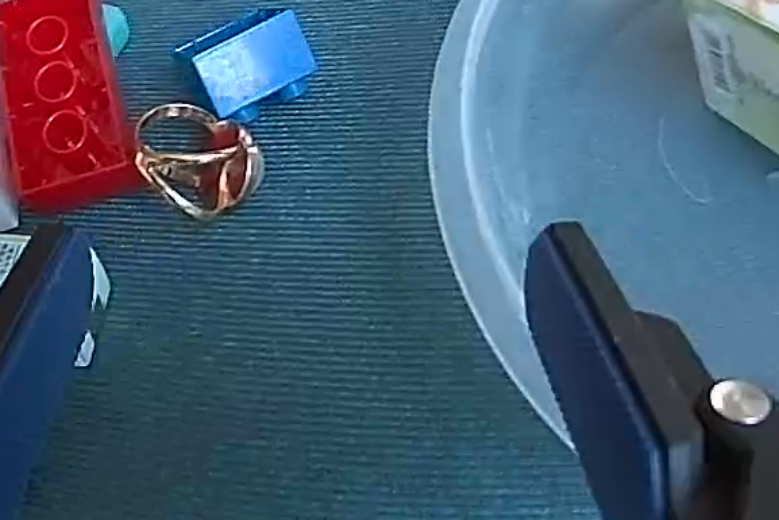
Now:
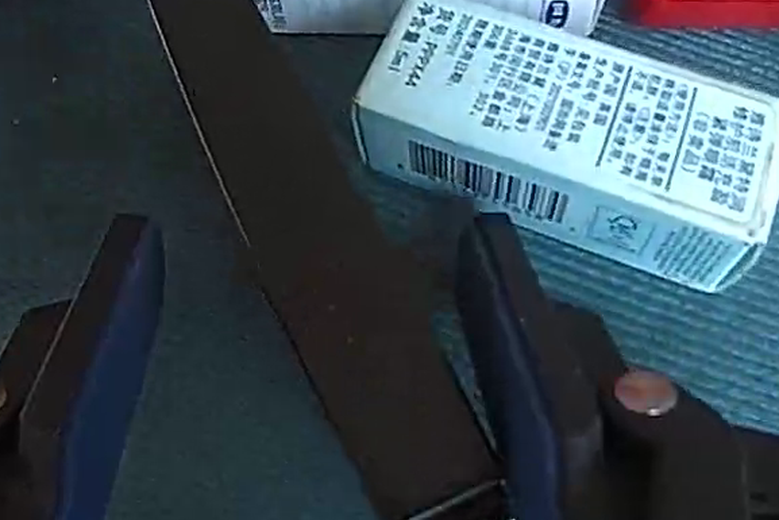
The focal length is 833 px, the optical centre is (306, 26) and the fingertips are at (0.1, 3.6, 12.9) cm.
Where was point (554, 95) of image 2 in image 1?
out of view
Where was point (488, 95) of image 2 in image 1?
out of view
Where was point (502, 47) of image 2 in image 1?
out of view
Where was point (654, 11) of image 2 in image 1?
[22, 203]
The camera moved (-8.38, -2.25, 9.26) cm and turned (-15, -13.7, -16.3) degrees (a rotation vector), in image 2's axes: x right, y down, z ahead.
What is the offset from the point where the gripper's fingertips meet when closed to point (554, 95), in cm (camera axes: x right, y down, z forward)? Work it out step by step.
In image 1: out of view, so can't triangulate
Estimated depth ≈ 11.4 cm
Right of the camera = (x - centre x) · depth / focal length = (554 - 306) · 11.4 / 833 = 3.4 cm
Down from the camera = (y - centre y) · depth / focal length = (95 - 26) · 11.4 / 833 = 0.9 cm
From the fingertips = (right, down, depth) - fingertips = (3.4, 0.9, 11.4) - (0.1, 3.6, 12.9) = (3.3, -2.7, -1.5) cm
If I closed now, would that point be between the fingertips? no
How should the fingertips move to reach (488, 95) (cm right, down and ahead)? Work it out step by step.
In image 1: out of view, so can't triangulate
Estimated depth ≈ 11.6 cm
Right of the camera = (x - centre x) · depth / focal length = (488 - 306) · 11.6 / 833 = 2.5 cm
Down from the camera = (y - centre y) · depth / focal length = (95 - 26) · 11.6 / 833 = 1.0 cm
From the fingertips = (right, down, depth) - fingertips = (2.5, 1.0, 11.6) - (0.1, 3.6, 12.9) = (2.4, -2.6, -1.3) cm
If I closed now, would that point be between the fingertips? no
